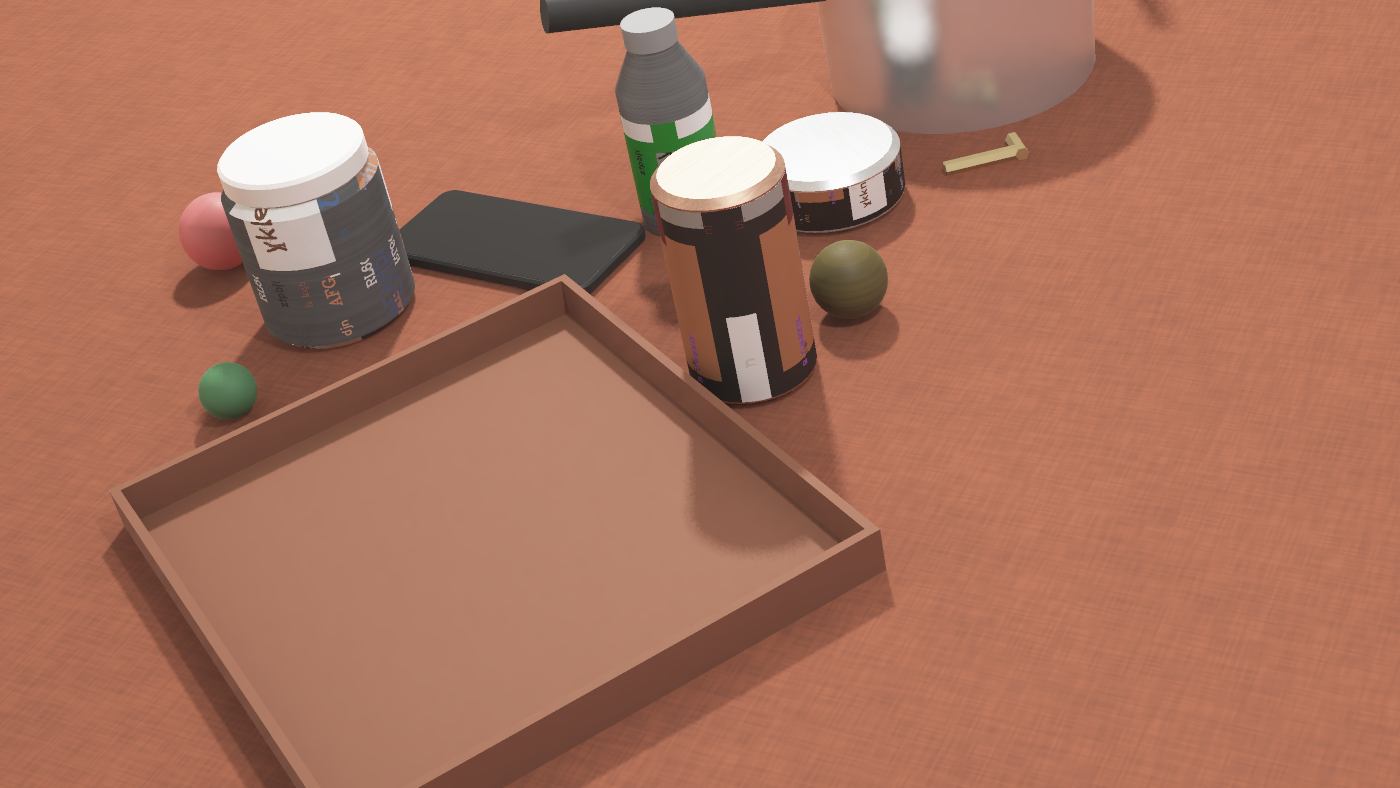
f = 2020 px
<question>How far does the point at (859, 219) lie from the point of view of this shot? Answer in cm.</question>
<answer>112.6 centimeters</answer>
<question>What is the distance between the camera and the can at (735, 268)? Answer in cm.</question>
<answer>96.4 centimeters</answer>
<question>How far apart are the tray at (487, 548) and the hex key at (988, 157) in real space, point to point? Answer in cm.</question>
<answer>39.6 centimeters</answer>
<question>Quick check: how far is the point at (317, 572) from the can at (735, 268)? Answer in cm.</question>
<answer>24.6 centimeters</answer>
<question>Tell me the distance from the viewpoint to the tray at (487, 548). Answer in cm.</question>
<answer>95.5 centimeters</answer>
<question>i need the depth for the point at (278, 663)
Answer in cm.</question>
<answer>91.4 centimeters</answer>
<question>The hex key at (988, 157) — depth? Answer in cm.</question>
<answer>116.0 centimeters</answer>
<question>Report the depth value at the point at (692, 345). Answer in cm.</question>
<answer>100.6 centimeters</answer>
